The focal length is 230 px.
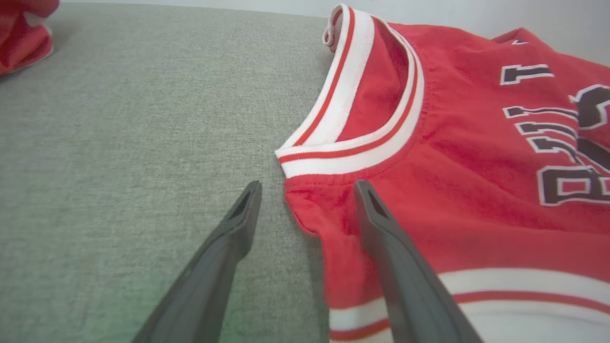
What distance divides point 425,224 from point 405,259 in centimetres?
4.1

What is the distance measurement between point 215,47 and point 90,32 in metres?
0.105

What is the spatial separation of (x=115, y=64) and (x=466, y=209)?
0.236 m

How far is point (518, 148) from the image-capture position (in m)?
0.128

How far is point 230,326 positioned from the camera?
84 millimetres

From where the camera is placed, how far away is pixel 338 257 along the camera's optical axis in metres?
0.092

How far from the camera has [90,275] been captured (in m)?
0.086

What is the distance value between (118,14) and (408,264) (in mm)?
312

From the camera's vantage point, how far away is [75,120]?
0.122 m

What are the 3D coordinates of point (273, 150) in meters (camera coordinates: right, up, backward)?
(-0.017, 0.017, -0.129)

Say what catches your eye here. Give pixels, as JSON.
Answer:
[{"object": "shoulder strap", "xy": [310, 210]}]

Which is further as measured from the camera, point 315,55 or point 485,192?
point 315,55

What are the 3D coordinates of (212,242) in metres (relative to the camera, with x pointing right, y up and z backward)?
(-0.031, -0.020, -0.076)

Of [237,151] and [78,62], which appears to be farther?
[78,62]

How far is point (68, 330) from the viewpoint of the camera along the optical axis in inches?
3.00

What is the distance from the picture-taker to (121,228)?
0.315 ft

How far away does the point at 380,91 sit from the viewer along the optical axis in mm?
151

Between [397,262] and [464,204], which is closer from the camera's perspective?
[397,262]
